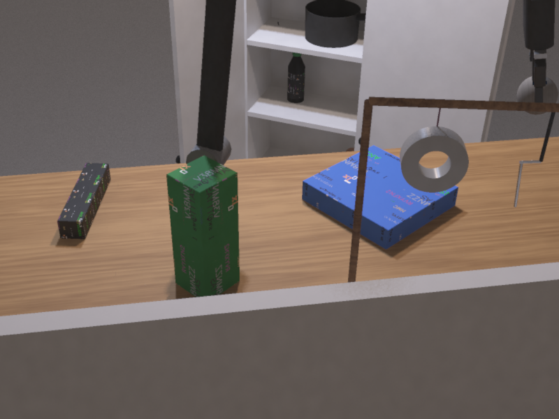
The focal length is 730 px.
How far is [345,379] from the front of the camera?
59.7 centimetres

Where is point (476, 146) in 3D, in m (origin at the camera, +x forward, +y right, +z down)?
(1.492, 0.401, -0.129)

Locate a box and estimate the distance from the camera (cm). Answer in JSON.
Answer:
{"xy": [84, 201], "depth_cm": 124.4}

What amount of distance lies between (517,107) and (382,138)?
1.572 meters

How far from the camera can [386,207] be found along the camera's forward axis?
1236 mm

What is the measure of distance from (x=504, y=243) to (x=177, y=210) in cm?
55.7

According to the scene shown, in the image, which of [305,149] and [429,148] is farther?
[305,149]

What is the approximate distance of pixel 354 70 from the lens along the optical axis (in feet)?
7.984

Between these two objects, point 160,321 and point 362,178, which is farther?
point 362,178

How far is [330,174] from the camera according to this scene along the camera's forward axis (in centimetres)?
131.9

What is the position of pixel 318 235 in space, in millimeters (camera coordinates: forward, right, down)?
(1236, 65, 44)

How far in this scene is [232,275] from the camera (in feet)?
3.657

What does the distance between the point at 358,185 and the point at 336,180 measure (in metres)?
0.536

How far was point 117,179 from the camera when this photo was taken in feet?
4.495

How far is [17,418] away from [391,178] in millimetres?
879

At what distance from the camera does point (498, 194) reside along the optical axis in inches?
53.08

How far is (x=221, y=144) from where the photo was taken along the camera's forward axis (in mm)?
1102

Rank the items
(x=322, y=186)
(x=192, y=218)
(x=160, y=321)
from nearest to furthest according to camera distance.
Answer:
(x=160, y=321) < (x=192, y=218) < (x=322, y=186)
